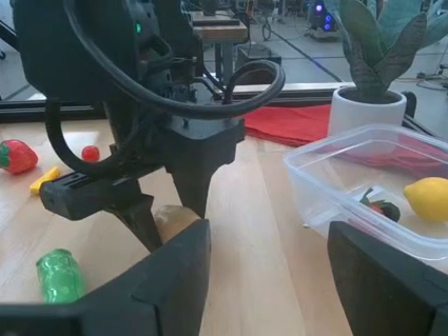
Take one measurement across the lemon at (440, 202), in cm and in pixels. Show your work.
Real span ≈ 4.4 cm
Endpoints: (440, 177), (440, 221)
Apparent span = 221 - 177 = 44 px
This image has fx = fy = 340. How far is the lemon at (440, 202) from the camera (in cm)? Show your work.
Distance = focal length · real span / apparent span = 340 · 4.4 / 44 = 34.0 cm
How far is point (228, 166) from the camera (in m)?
0.46
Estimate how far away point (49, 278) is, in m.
0.26
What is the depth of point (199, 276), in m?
0.09
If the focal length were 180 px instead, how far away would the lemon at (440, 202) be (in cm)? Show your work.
Distance = focal length · real span / apparent span = 180 · 4.4 / 44 = 18.0 cm
